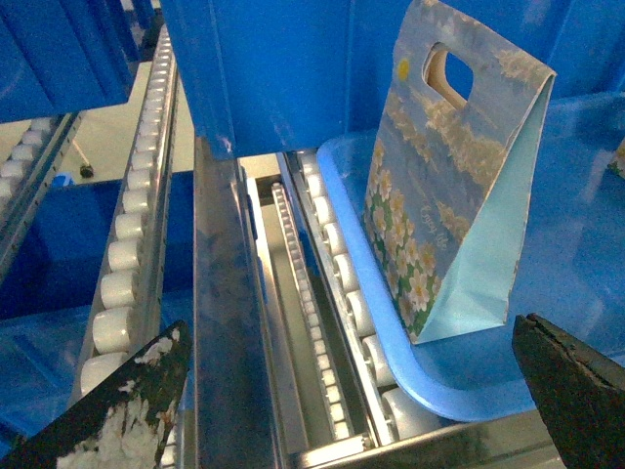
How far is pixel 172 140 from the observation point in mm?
491

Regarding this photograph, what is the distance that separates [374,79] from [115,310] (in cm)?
27.1

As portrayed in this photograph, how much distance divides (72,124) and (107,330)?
0.380 meters

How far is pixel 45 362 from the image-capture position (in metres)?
0.554

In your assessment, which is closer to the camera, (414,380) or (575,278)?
(414,380)

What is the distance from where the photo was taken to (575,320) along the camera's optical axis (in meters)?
0.244

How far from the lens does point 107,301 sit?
277 millimetres

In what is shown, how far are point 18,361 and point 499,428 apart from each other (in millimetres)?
632

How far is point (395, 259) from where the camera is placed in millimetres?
244

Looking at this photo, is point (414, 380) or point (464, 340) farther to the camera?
point (464, 340)

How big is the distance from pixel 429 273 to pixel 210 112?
0.225 meters

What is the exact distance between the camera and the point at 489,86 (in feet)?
0.503

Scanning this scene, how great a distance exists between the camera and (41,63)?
46.1 centimetres

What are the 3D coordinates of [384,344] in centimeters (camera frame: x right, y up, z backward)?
(3.1, -5.4, -20.2)

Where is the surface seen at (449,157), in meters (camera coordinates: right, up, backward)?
(0.058, 0.038, -0.181)

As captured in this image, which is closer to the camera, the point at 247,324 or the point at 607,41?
the point at 247,324

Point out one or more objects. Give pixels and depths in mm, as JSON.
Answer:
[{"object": "flower gift bag", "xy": [439, 195], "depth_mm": 191}, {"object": "shallow blue tray", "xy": [459, 401], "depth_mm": 183}]

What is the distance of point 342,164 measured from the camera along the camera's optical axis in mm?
354
